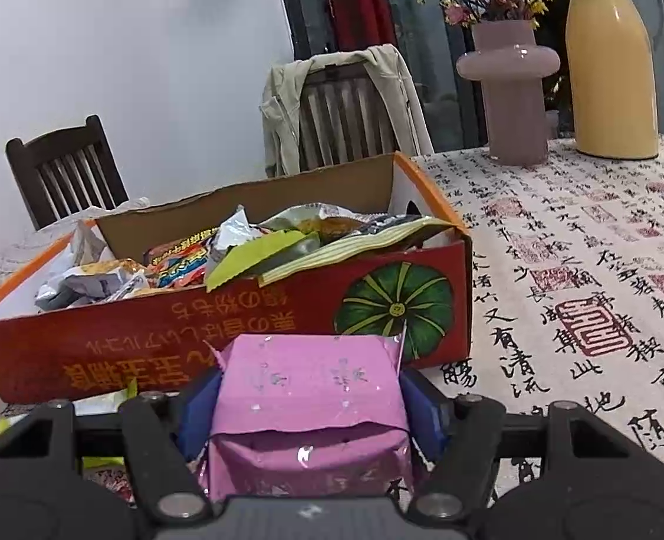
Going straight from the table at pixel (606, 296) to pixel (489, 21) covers 44 centimeters.
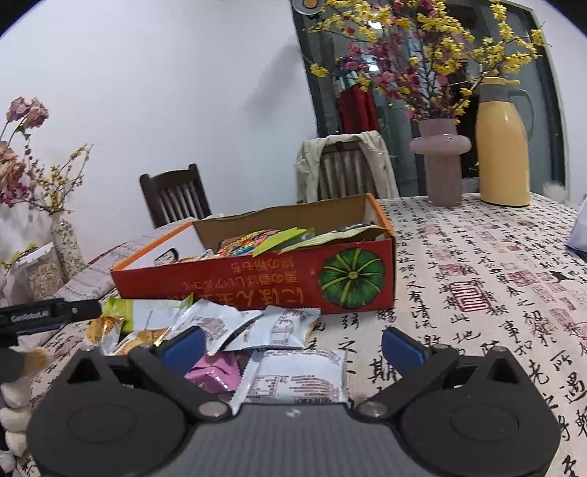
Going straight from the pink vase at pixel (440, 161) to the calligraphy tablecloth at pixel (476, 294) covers 41 centimeters.
